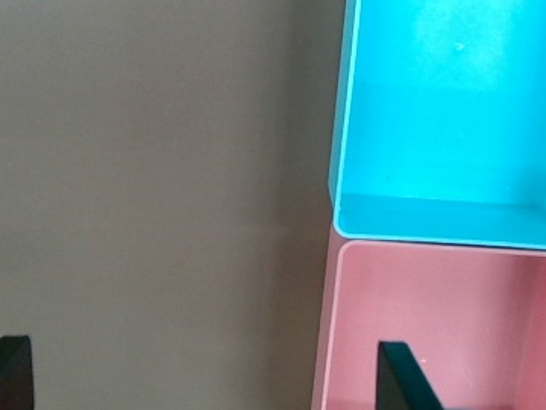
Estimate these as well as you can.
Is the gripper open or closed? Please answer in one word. Open
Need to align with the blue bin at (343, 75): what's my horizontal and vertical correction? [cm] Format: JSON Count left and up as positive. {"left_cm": -9.7, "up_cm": 7.4}
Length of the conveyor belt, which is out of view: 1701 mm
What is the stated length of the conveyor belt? The stated length of the conveyor belt is 1701 mm.
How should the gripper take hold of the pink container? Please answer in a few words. Grip its rim gently.
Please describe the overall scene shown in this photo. Two open, empty-looking containers, one bright blue and one pink, sit next to each other on the right side of a plain grey-brown surface. The dark tips of a gripper are visible at the bottom edge, with one of them over the pink container.
